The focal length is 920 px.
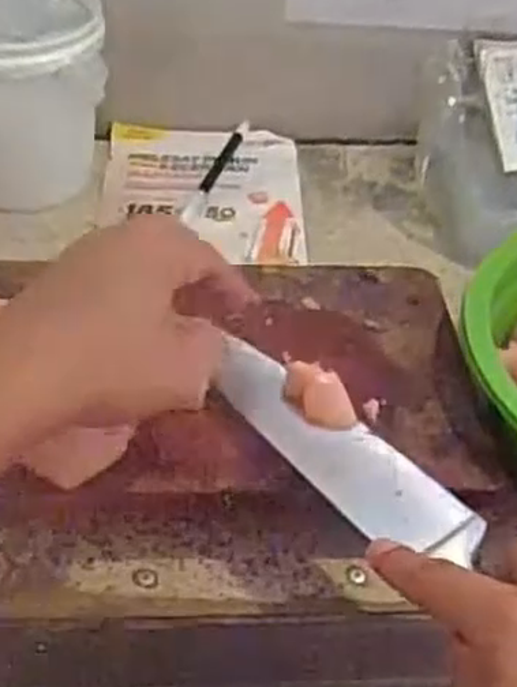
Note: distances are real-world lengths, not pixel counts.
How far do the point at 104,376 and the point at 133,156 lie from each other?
1.294 ft

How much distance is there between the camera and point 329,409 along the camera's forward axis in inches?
16.88

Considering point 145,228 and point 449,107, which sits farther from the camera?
point 449,107

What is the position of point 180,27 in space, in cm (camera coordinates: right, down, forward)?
(-6.1, -24.5, 72.5)

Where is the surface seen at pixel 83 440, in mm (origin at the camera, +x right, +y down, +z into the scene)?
(-80, 45, 415)

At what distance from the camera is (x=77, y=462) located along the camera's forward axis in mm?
411

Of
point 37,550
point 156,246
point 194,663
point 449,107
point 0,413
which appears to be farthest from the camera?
point 194,663

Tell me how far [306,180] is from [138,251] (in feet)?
1.115

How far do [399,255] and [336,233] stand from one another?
4.7 cm

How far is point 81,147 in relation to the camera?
25.80 inches

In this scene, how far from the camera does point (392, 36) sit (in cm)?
70.6

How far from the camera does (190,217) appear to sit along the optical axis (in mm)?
657

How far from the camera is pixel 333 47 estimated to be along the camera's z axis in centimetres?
71.5

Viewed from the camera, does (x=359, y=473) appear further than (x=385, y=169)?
No

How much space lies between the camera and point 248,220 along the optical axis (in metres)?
0.665

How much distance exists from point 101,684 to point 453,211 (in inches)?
23.12

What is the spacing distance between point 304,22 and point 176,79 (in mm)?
110

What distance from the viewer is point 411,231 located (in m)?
0.668

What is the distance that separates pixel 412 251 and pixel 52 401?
370 mm

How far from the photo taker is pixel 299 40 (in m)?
0.716

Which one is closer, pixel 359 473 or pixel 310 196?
pixel 359 473

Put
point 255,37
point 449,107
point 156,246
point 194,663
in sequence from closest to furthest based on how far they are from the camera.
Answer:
point 156,246 → point 449,107 → point 255,37 → point 194,663

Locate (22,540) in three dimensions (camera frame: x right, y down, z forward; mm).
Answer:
(-117, 98, 447)
